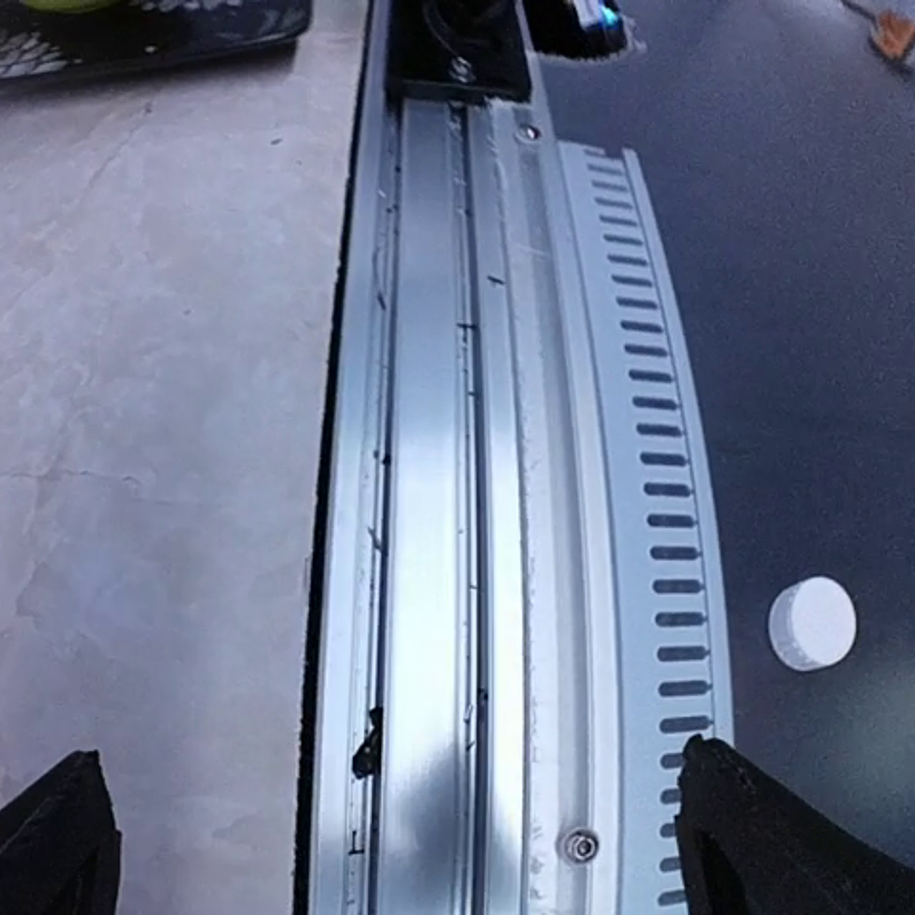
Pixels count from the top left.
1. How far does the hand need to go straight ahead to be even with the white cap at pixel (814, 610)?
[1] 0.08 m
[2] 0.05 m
1
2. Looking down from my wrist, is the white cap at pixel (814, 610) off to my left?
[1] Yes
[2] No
2
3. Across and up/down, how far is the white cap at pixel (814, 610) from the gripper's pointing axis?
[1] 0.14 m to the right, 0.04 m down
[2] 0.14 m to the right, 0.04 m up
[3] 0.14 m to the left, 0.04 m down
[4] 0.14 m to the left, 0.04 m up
1
